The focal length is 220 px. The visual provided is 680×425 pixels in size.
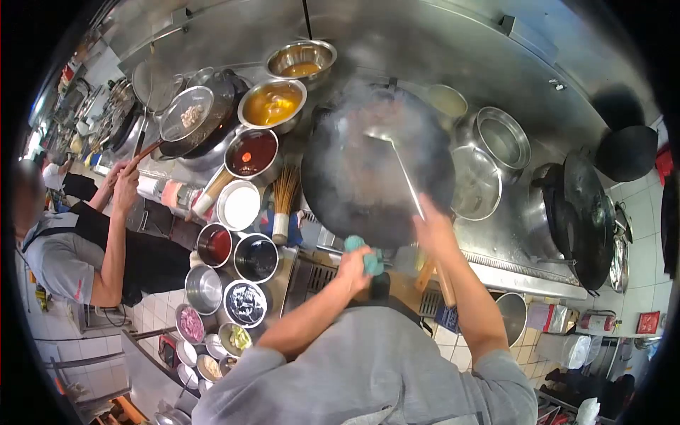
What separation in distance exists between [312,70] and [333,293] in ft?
3.515

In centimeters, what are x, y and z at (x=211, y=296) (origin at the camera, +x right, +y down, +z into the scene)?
(-50.5, 27.0, 66.8)

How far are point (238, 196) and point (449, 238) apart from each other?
0.655 metres

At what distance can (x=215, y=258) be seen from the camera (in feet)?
2.289

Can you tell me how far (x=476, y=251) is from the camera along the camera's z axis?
757 mm

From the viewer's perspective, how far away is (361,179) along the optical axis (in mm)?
649

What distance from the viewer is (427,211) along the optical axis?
1.473ft

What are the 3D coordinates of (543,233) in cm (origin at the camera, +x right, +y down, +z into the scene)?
(93.9, 4.6, 72.1)

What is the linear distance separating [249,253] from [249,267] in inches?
2.38

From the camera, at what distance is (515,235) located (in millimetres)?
781

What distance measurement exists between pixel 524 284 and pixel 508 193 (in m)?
0.422

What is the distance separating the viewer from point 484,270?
28.51 inches

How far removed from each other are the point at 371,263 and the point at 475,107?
0.868 m

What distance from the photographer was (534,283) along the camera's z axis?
2.225 ft

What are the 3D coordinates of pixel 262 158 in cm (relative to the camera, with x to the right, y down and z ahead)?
(-28.2, -21.8, 66.8)

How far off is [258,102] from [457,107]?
0.846 m

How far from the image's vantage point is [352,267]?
0.480 m

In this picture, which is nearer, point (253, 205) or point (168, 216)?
point (253, 205)

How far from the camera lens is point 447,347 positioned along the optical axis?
131.8 cm
